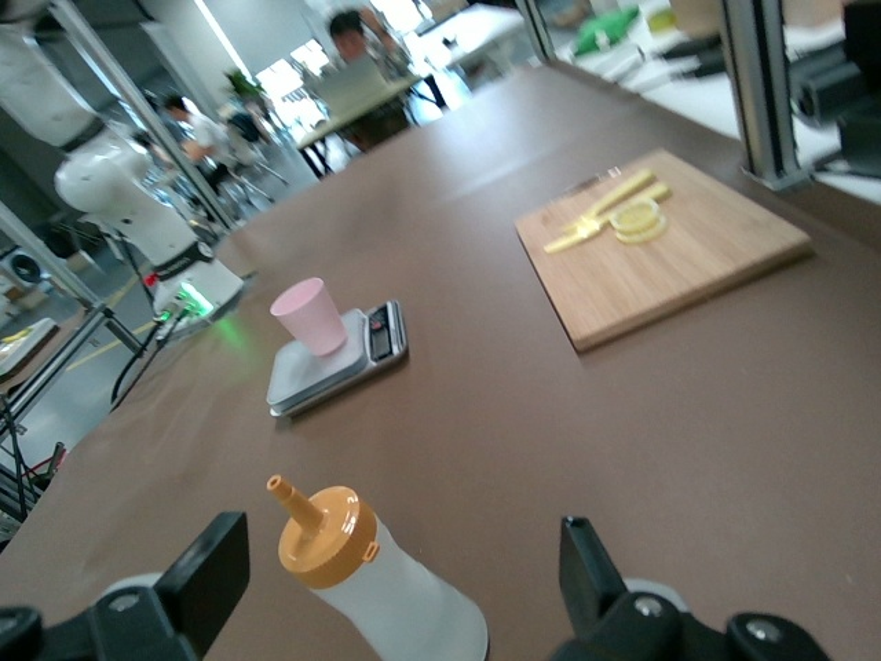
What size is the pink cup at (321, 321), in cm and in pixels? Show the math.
Real size ≈ 10.0 cm
Edges: (289, 289), (343, 343)
Apparent size = √((343 - 289)² + (343 - 289)²) = 76 px
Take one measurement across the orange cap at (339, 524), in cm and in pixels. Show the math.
Real size ≈ 5.4 cm
Edges: (281, 535), (374, 519)
Apparent size = √((374 - 281)² + (535 - 519)²) = 94 px
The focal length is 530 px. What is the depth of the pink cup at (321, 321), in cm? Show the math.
Depth = focal length × real size / apparent size = 530 × 10.0 / 76 = 69.7 cm
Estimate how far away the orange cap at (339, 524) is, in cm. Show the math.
Depth = focal length × real size / apparent size = 530 × 5.4 / 94 = 30.4 cm
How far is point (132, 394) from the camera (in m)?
1.042
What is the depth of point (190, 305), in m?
1.155
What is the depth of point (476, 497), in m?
0.462
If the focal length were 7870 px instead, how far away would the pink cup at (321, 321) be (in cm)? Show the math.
Depth = focal length × real size / apparent size = 7870 × 10.0 / 76 = 1035.5 cm
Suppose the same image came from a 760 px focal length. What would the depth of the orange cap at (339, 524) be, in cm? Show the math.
Depth = focal length × real size / apparent size = 760 × 5.4 / 94 = 43.7 cm
